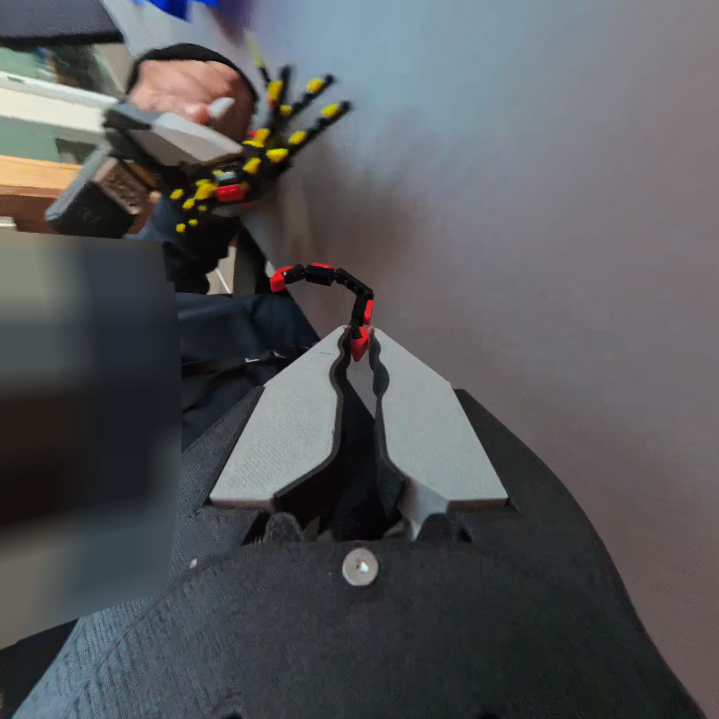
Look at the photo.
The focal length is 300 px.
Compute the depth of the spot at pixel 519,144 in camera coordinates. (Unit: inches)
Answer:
5.6 in
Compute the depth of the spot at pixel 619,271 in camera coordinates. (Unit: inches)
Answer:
5.0 in
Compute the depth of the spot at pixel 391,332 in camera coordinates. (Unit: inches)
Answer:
9.3 in
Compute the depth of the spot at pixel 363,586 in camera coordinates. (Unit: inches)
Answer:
1.9 in
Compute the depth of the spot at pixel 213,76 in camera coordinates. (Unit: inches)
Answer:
9.3 in
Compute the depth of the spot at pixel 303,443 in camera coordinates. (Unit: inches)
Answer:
3.0 in
